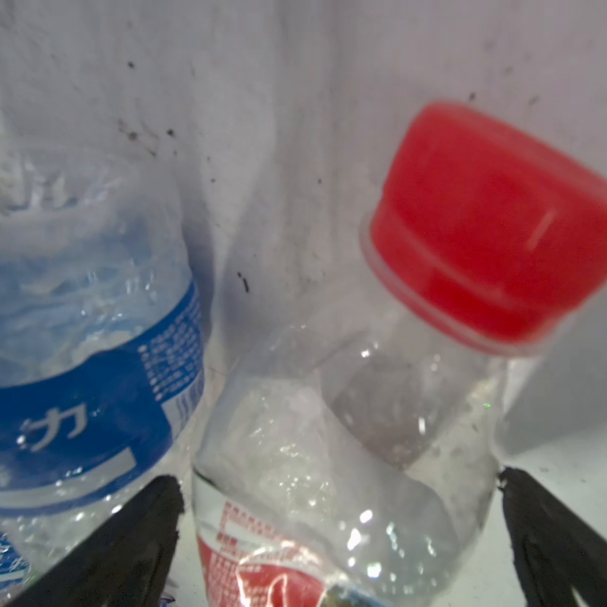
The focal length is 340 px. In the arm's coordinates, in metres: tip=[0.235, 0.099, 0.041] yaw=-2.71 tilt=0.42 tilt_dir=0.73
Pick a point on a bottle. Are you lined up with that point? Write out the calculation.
Bottle: at (31, 374)
Where the gripper would land: (333, 488)
Offset right in the picture ≈ -0.058 m
Offset up in the picture ≈ 0.042 m
Picture right, in the arm's axes = (cos(yaw), sin(yaw)) = (cos(-2.71), sin(-2.71)) = (-0.908, -0.418)
Picture up, in the arm's axes = (-sin(yaw), cos(yaw)) = (0.418, -0.908)
Move = offset right × picture right + offset up × picture up = -0.058 × (-0.908, -0.418) + 0.042 × (0.418, -0.908) = (0.070, -0.014) m
New position = tip + move = (0.235, 0.099) + (0.070, -0.014) = (0.305, 0.085) m
Length of the move = √(0.070² + (-0.014)²) = 0.071 m
Lined up (within 0.02 m)? 0.071 ≥ 0.02, so no
